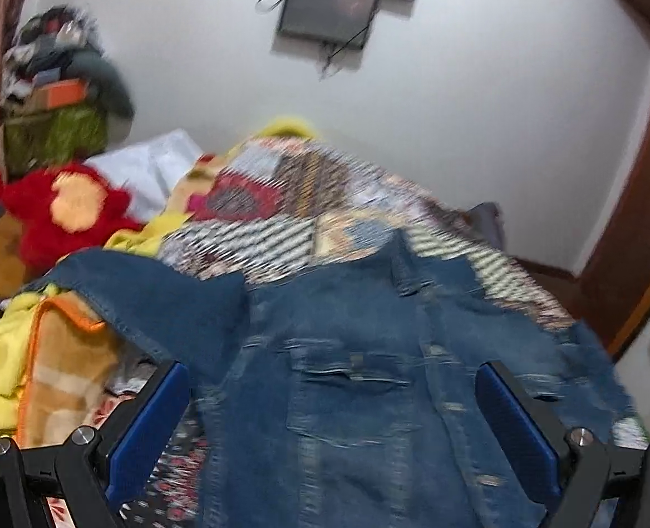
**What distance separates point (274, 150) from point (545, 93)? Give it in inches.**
Approximately 62.2 in.

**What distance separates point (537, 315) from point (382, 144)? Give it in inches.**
Approximately 51.0 in.

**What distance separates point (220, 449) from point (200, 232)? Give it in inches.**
Approximately 14.6 in.

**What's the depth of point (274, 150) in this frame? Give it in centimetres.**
Approximately 88.0 cm.

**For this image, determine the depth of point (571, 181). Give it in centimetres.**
Approximately 169.9 cm.

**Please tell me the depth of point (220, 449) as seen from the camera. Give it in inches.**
Approximately 10.1 in.

